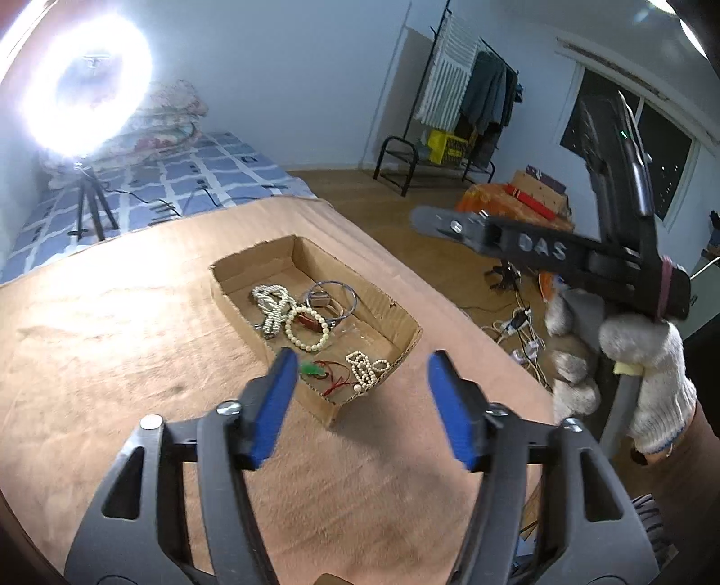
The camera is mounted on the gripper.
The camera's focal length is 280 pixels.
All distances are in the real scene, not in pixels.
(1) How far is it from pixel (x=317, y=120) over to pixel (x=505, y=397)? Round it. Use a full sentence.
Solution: In the real scene, pixel (x=317, y=120) and pixel (x=505, y=397) are separated by 1.94 m, point to point.
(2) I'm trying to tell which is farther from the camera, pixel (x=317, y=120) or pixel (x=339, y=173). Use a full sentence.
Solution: Given pixel (x=317, y=120) and pixel (x=339, y=173), the farther one from the lens is pixel (x=339, y=173).
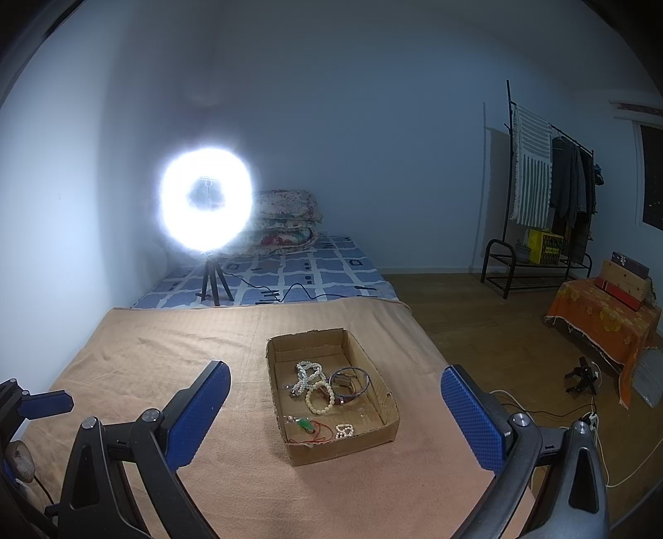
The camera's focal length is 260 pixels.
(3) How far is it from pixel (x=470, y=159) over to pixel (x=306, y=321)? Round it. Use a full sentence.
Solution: In the real scene, pixel (x=470, y=159) and pixel (x=306, y=321) are separated by 1.94 m, point to point.
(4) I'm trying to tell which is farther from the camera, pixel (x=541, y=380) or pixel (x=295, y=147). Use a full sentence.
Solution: Given pixel (x=541, y=380) and pixel (x=295, y=147), the farther one from the lens is pixel (x=295, y=147).
